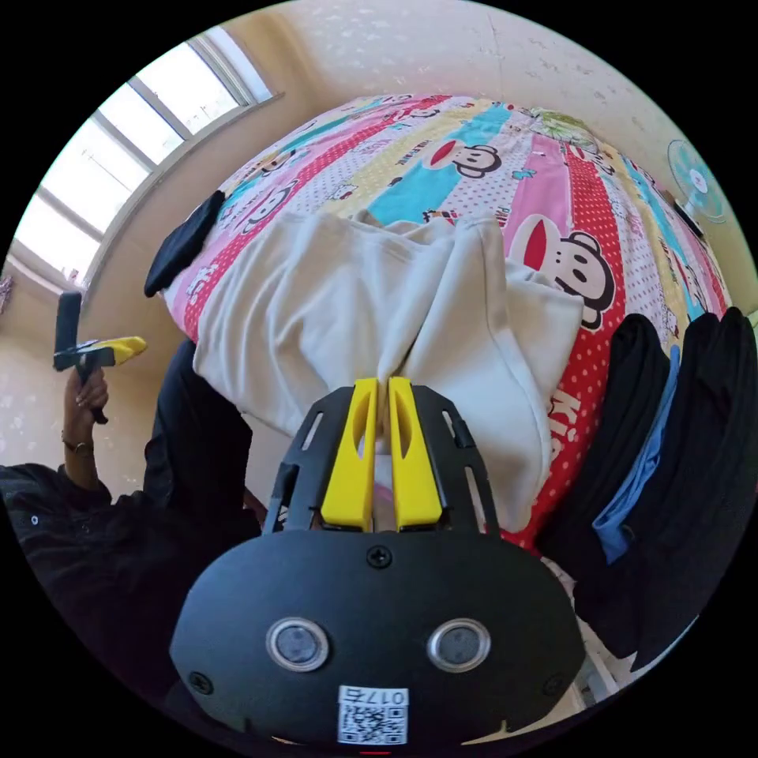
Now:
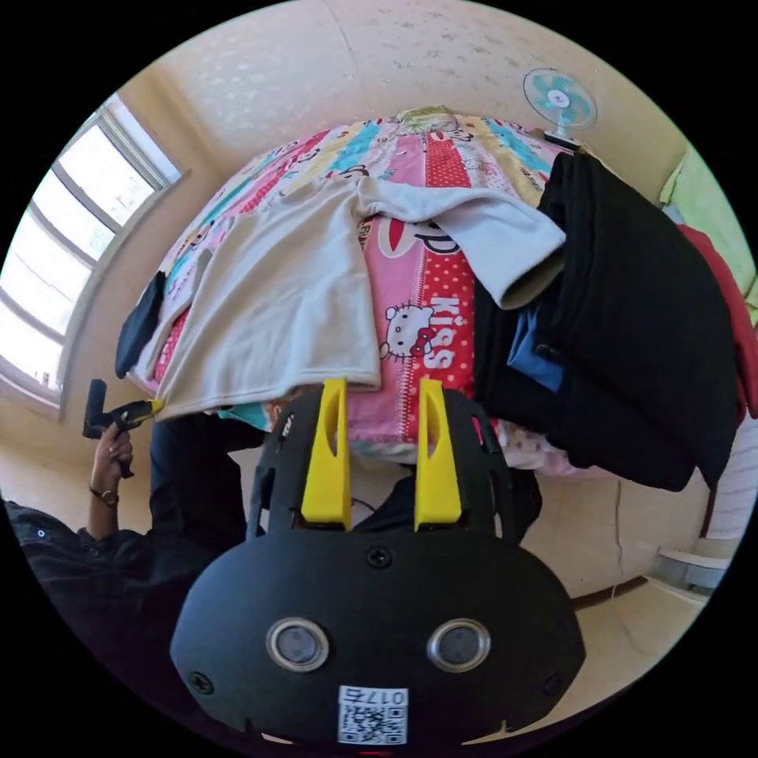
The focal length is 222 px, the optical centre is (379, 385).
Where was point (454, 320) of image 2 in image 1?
[567, 428]
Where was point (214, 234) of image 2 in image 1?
[292, 165]
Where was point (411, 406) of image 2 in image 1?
hidden
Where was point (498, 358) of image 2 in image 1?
[591, 514]
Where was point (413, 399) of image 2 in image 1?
hidden
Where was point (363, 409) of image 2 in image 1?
hidden
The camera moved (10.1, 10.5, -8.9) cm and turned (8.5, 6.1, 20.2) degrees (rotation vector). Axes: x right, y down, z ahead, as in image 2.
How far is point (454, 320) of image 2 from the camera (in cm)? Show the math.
Same point in image 1: (567, 428)
Lens distortion: too large to triangulate
Estimated depth ≈ 31.8 cm
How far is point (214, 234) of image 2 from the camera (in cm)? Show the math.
Same point in image 1: (292, 165)
Lens distortion: too large to triangulate
Estimated depth ≈ 67.9 cm
